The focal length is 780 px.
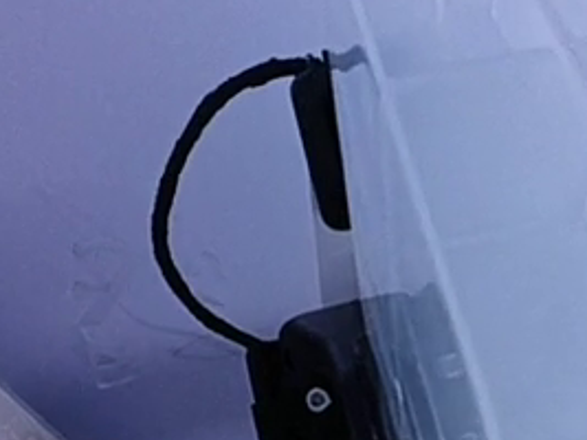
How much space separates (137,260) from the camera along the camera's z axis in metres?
0.649

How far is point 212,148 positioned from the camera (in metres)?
0.638

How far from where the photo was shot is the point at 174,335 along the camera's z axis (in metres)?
0.662

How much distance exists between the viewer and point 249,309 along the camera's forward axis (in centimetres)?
66.3

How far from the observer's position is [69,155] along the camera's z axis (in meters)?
0.631

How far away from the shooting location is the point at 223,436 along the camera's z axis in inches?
26.75

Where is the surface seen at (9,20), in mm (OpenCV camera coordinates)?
(-240, -163, 610)

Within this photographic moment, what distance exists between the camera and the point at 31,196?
63.3 centimetres

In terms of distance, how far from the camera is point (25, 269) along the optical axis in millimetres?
642

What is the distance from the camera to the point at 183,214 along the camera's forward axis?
64.6 centimetres
